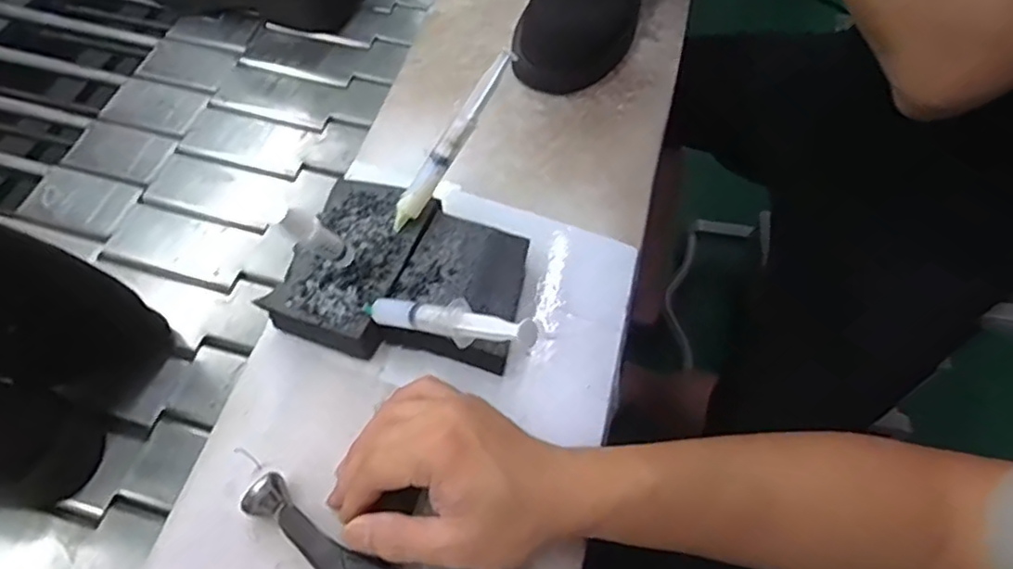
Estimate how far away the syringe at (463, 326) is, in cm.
38.1
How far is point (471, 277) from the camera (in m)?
0.45
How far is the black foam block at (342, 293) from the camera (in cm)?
46.8
